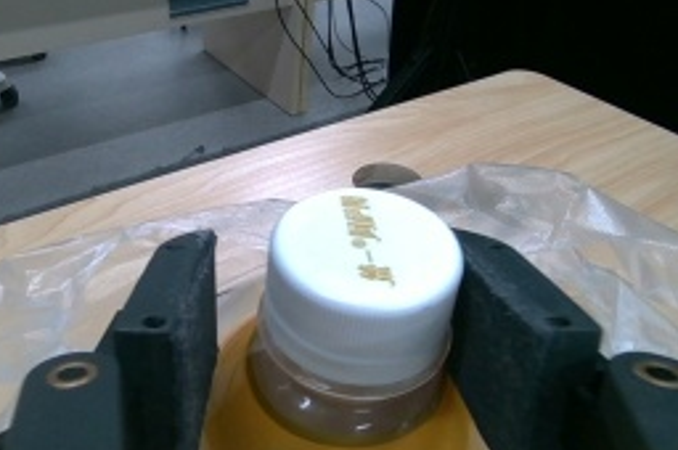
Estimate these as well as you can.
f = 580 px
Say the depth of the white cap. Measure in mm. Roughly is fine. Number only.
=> 77
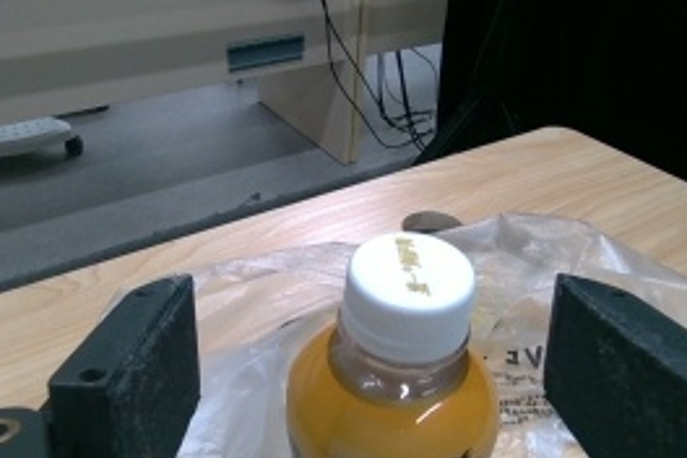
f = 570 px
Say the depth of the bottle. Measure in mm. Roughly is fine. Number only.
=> 135
